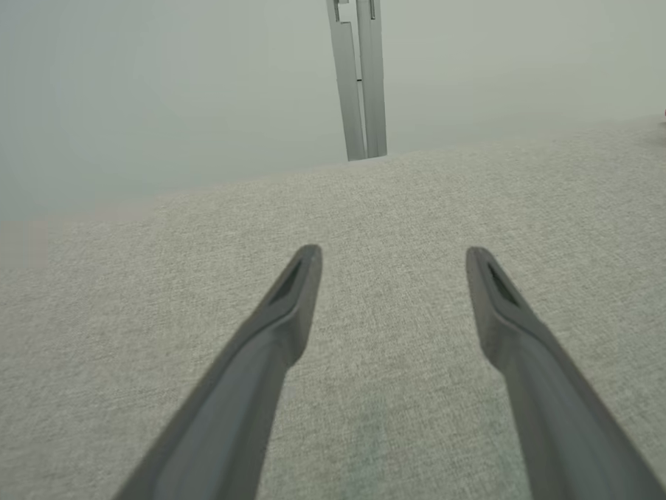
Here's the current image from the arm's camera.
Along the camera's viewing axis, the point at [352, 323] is 7.1 inches out.
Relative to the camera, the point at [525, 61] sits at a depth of 23.5 inches.
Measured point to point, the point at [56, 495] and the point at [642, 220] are 13.0 inches apart.
